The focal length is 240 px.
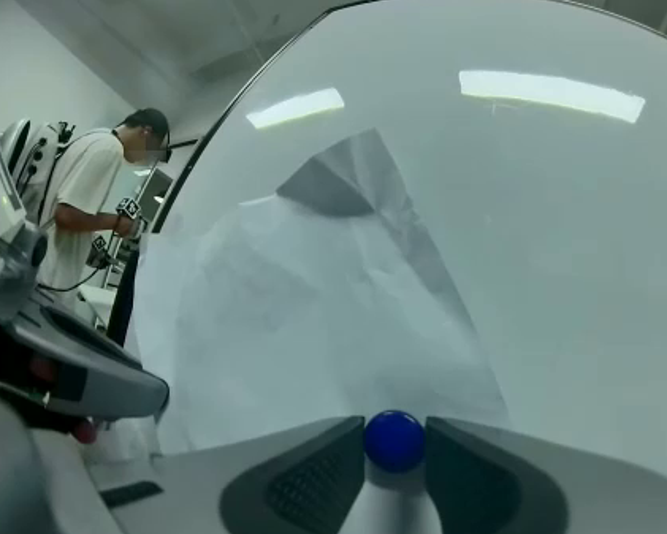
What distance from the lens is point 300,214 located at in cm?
16.2

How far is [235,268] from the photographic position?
17.4 centimetres

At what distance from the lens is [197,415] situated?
14.8 cm

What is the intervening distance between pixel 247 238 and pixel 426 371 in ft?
0.486

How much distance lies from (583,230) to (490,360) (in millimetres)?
87

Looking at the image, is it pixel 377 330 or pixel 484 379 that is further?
pixel 377 330

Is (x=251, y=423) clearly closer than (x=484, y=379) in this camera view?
No

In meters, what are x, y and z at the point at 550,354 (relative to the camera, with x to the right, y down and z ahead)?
(0.094, 0.037, 0.073)

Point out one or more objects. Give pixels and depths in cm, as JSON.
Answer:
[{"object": "small blue round magnet", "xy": [395, 439], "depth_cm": 9.7}]

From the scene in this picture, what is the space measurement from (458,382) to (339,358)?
0.061 metres

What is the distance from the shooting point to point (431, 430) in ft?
0.269

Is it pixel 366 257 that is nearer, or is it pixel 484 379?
pixel 484 379

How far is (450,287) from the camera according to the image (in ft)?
0.345

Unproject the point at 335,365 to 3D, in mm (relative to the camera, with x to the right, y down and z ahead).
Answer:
(-1, 51, 119)

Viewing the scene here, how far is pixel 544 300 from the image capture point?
82 millimetres

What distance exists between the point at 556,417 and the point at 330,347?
0.117m

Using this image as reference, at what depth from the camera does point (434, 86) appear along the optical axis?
16.2 centimetres

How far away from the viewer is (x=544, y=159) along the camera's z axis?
0.103 m
